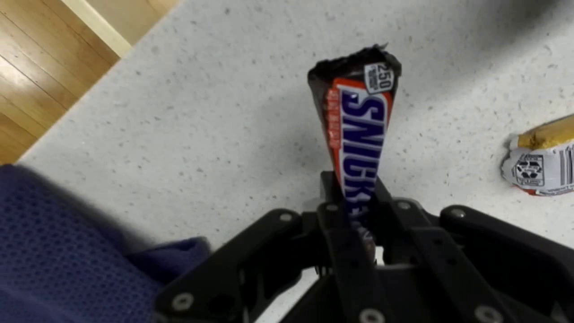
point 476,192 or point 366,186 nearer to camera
point 366,186
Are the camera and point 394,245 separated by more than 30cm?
no
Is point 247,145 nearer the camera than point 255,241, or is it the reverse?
point 255,241
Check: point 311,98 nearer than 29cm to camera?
yes
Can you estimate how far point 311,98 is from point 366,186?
7.1cm
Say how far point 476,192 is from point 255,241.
18.1cm
